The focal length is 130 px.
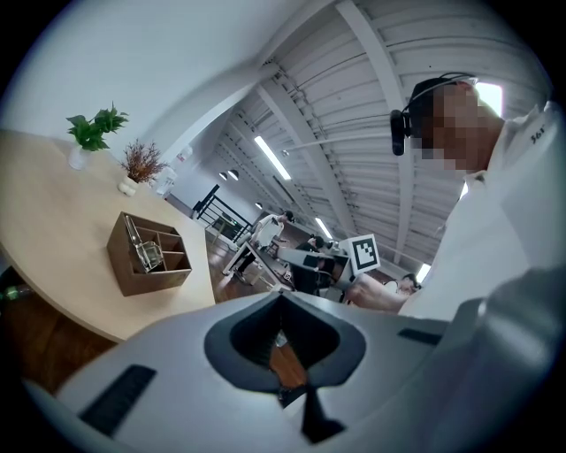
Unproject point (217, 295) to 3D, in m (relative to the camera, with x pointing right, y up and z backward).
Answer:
(-0.855, -0.908, -1.551)

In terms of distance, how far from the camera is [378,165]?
1769 millimetres

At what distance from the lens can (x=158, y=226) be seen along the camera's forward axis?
32.7cm

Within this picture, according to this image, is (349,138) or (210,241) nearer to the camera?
(349,138)

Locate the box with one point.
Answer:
(149, 254)

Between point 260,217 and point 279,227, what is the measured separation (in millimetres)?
2706

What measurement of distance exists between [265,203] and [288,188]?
1149 millimetres

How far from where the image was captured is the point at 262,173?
4.517 meters

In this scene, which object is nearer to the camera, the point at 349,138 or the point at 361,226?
the point at 349,138

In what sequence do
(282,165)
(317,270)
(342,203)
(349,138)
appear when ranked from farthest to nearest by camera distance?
(342,203), (282,165), (349,138), (317,270)

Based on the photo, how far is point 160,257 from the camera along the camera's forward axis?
241 mm

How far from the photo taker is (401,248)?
261.8cm

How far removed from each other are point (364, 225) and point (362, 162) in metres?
2.134

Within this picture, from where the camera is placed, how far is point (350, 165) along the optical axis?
2.183 meters

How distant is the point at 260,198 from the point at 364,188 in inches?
137.80

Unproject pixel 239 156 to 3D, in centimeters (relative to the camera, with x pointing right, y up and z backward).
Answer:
(-153.3, 252.5, -435.5)

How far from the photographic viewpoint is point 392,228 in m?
2.717

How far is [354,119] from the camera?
140.9 centimetres
